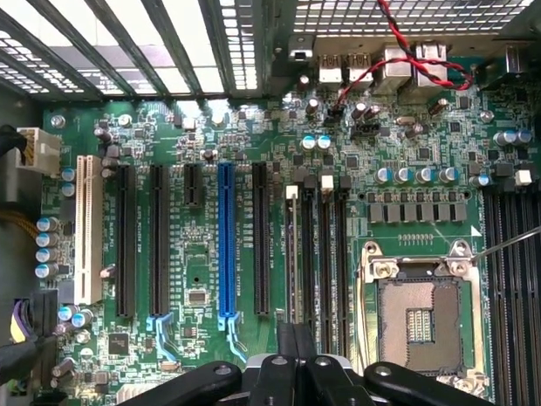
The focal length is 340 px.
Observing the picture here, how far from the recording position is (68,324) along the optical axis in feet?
0.644

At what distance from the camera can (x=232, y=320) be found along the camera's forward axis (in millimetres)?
192

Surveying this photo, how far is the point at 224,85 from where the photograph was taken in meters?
0.200

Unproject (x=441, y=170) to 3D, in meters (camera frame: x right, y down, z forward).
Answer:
(0.106, -0.020, 0.212)

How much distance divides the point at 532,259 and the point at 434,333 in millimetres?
75

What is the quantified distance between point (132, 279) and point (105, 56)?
0.123 m

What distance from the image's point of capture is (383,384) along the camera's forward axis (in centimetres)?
8.8

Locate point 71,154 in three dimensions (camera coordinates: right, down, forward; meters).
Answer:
(-0.124, -0.030, 0.211)

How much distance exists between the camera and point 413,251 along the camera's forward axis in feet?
0.694

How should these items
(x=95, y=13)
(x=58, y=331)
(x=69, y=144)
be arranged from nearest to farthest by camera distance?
(x=95, y=13)
(x=58, y=331)
(x=69, y=144)

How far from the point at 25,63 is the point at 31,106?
0.051 metres

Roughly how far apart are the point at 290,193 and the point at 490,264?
133mm

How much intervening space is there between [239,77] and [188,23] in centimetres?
5.0

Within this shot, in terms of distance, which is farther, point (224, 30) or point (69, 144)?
point (69, 144)

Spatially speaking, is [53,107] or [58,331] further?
[53,107]

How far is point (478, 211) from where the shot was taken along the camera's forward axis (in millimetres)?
214

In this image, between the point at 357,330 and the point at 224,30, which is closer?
the point at 224,30

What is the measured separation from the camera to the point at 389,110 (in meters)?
0.218

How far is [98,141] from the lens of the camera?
0.697ft

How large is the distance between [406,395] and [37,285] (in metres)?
0.212

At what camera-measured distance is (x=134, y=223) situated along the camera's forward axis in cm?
20.8

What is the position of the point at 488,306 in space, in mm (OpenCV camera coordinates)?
(134, 64, 210)

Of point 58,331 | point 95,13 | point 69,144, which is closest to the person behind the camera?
point 95,13
